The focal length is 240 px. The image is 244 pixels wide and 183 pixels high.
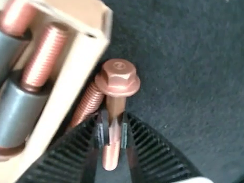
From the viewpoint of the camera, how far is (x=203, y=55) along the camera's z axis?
13.0 centimetres

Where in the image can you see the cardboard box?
(84, 19)

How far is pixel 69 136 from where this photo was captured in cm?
11.0

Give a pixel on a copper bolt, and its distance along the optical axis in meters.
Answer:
[120,78], 0.111 meters

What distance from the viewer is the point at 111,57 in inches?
5.16

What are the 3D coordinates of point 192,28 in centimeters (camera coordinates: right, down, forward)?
(3.7, -3.3, 12.2)

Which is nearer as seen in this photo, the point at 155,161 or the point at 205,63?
the point at 155,161

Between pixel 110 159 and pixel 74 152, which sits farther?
pixel 110 159

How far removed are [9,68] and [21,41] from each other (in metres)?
0.017

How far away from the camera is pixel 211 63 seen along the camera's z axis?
133 millimetres

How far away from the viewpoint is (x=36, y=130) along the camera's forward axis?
0.130 meters

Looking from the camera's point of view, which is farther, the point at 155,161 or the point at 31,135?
the point at 31,135

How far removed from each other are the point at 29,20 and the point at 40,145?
65 mm

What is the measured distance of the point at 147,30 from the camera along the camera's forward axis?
0.122 metres

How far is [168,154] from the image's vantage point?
96 millimetres

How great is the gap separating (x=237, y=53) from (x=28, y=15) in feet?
0.354

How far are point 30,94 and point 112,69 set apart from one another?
1.62 inches

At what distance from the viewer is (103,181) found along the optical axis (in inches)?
7.71

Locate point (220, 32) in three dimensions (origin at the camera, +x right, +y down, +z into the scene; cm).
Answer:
(5.2, -3.1, 12.3)
